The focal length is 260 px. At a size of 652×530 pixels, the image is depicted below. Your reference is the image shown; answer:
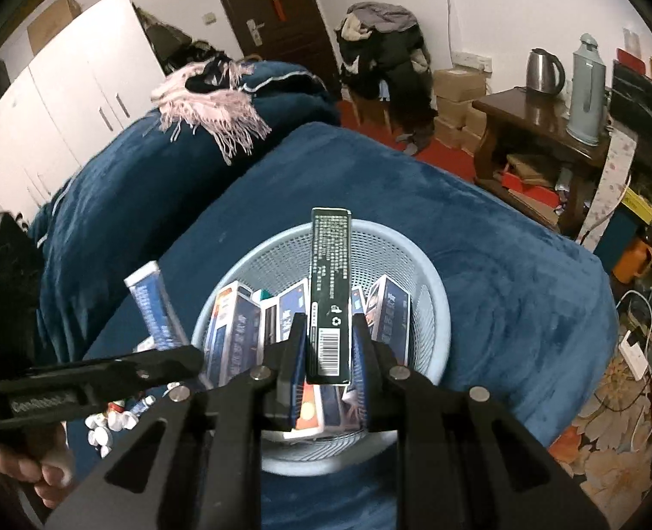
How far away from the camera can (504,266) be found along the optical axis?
252 mm

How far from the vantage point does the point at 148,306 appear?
0.128m

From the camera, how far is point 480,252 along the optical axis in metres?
0.275

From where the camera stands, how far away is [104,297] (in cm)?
45.9

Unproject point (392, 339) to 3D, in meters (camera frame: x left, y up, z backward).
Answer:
(-0.050, -0.056, -0.190)

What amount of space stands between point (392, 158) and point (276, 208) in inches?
9.72

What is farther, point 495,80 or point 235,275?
point 495,80

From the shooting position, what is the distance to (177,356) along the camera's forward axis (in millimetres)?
108

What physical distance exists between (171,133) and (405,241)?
0.599 m

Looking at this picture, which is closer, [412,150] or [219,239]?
[219,239]

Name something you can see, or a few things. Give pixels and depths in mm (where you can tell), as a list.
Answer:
- light blue mesh basket [438,287]
- long dark green carton [330,296]: 118 mm
- blue plush-covered table [502,244]: 271 mm

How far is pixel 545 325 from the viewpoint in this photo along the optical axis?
7.62 inches

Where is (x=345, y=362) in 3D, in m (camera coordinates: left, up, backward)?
(-0.009, -0.042, -0.109)

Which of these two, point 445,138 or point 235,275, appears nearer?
point 235,275

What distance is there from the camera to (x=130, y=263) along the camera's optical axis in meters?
0.492

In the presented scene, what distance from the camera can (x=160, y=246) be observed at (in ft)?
1.766

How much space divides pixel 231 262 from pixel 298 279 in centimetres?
18.8
